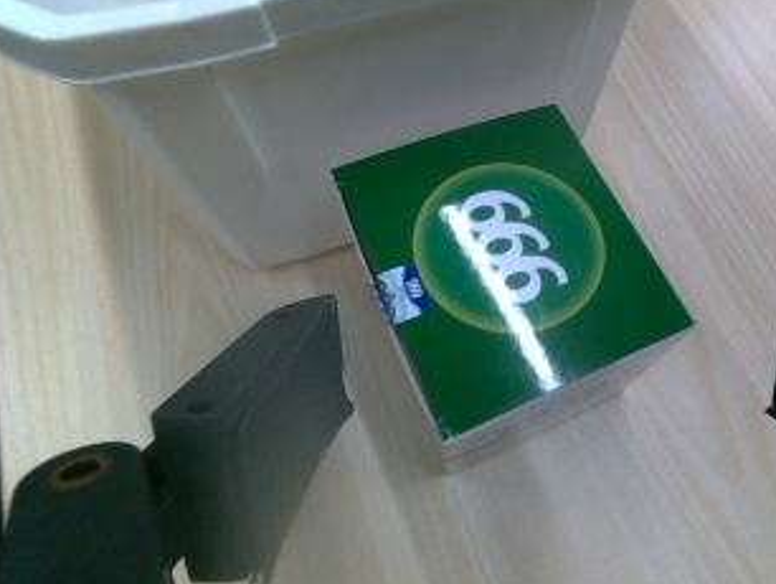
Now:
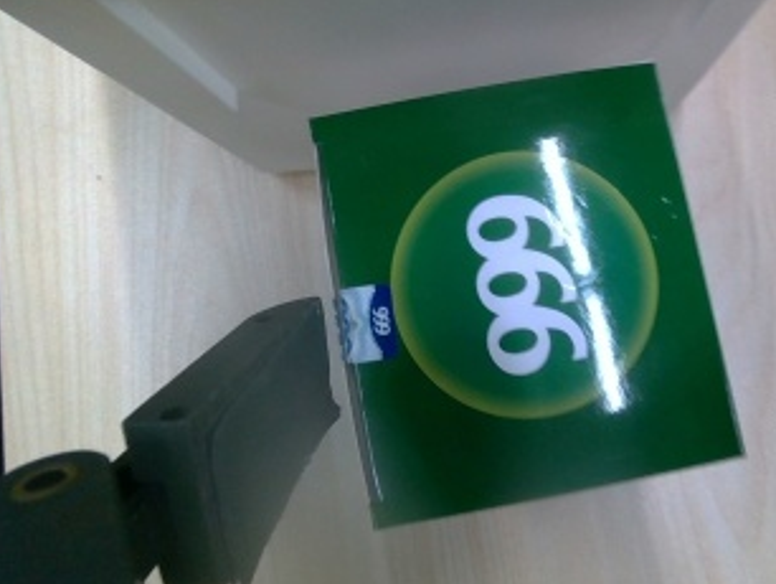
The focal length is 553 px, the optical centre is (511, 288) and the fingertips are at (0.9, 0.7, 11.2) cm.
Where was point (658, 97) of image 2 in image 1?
[567, 124]
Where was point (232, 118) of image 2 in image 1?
[257, 195]
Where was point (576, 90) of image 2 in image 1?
[515, 124]
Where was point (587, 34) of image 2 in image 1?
[510, 98]
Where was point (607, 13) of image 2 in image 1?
[521, 81]
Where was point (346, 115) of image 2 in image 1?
[359, 162]
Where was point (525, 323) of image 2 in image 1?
[519, 268]
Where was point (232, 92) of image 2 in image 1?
[265, 167]
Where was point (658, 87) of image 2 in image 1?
[564, 118]
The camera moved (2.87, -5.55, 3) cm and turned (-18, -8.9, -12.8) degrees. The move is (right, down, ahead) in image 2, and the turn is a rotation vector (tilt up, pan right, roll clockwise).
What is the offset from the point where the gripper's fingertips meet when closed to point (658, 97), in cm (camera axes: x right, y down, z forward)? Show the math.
In image 1: (567, 124)
Lens distortion: small
With the camera's turn undone = (567, 124) rotated by (18, 8.9, 12.8) degrees = (737, -70)
Disparity in y = -70 - 97 = -167 px
Pixels from centre = -70 - 288 = -358 px
Depth = (focal length * move down - pixels from centre * move ahead) / disparity = (553 * (-5.55) - (-358) * 3) / (-167) = (-3069.15 - (-1074)) / (-167) = -1995.15 / (-167) = 11.9 cm
Right of the camera = (x - centre x) * depth / focal length = (658 - 511) * 11.9 / 553 = 3.2 cm
Down from the camera = (y - centre y) * depth / focal length = (97 - 288) * 11.9 / 553 = -4.1 cm
From the fingertips = (right, down, depth) - fingertips = (3.2, -4.1, 11.9) - (0.9, 0.7, 11.2) = (2.3, -4.8, 0.7) cm
Between the fingers? no
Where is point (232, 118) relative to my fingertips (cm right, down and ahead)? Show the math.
In image 1: (257, 195)
Lens distortion: small
With the camera's turn undone = (257, 195) rotated by (18, 8.9, 12.8) degrees = (379, -39)
Disparity in y = -39 - 118 = -157 px
Pixels from centre = -39 - 288 = -327 px
Depth = (focal length * move down - pixels from centre * move ahead) / disparity = (553 * (-5.55) - (-327) * 3) / (-157) = (-3069.15 - (-981)) / (-157) = -2088.15 / (-157) = 13.3 cm
Right of the camera = (x - centre x) * depth / focal length = (232 - 511) * 13.3 / 553 = -6.7 cm
Down from the camera = (y - centre y) * depth / focal length = (118 - 288) * 13.3 / 553 = -4.1 cm
From the fingertips = (right, down, depth) - fingertips = (-6.7, -4.1, 13.3) - (0.9, 0.7, 11.2) = (-7.6, -4.8, 2.1) cm
Between the fingers? no
